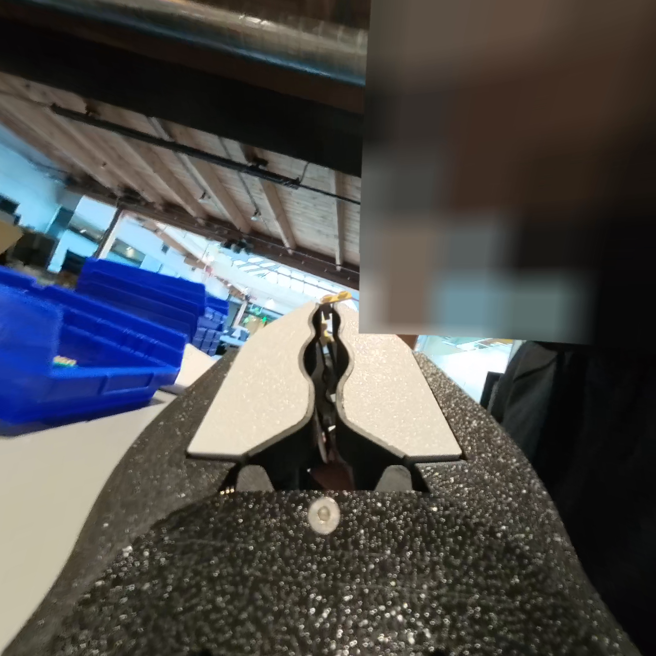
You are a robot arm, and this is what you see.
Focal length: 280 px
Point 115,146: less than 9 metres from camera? Yes.
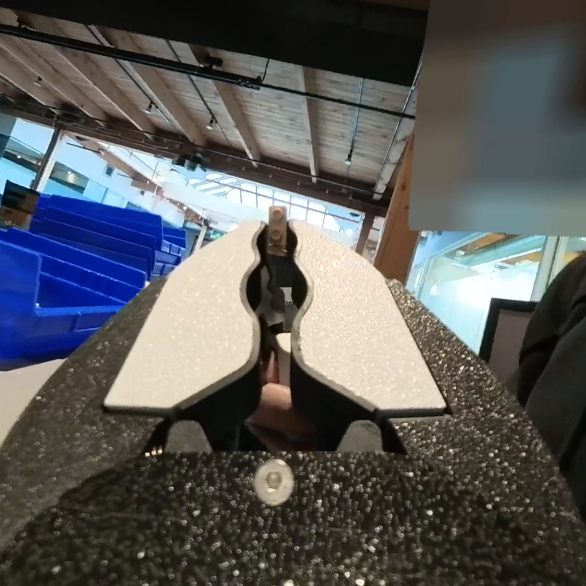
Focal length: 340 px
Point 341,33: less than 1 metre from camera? No.
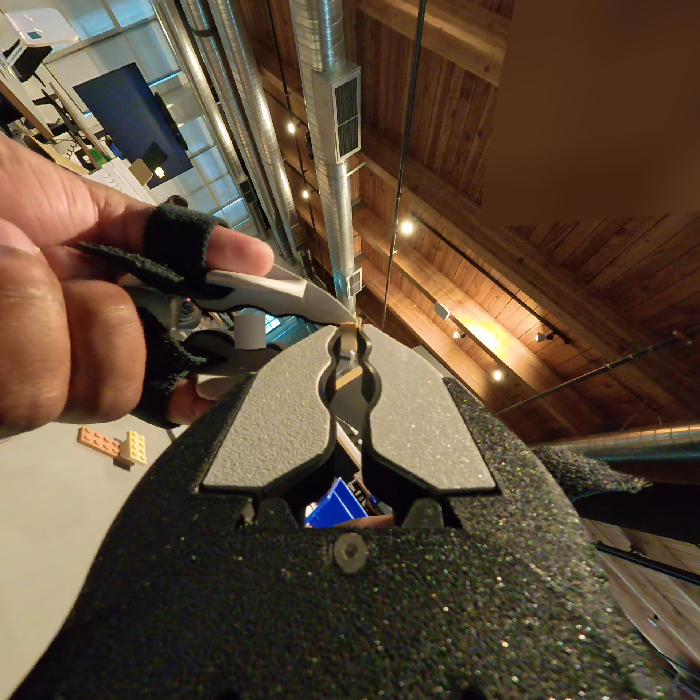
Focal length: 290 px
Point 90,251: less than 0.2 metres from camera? Yes.
